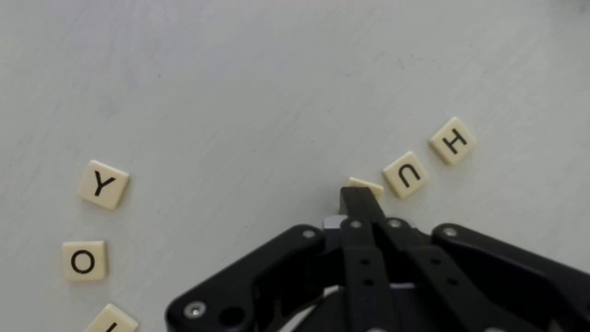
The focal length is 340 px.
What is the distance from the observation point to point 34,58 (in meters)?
0.157

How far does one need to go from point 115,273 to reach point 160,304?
0.027m

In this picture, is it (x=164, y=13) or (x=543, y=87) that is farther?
(x=543, y=87)

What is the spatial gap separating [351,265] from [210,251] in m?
0.099

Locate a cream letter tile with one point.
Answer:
[374, 188]

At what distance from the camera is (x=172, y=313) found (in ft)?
0.271

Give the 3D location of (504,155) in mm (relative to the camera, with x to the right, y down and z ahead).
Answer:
(114, -7, 187)

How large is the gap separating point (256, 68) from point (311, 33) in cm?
3.3

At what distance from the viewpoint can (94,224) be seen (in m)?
0.165

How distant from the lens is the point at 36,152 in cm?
16.0

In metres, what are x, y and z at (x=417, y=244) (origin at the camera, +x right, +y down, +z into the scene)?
(0.040, 0.025, 0.111)

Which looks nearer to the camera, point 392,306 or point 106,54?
point 392,306

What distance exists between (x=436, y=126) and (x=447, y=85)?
22mm

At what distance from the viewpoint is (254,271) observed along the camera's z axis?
10.0 cm

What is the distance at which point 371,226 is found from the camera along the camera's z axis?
12.8 centimetres

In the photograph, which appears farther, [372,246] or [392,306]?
[372,246]

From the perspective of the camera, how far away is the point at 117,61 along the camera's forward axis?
16.1 cm

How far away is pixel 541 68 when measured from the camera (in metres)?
0.186
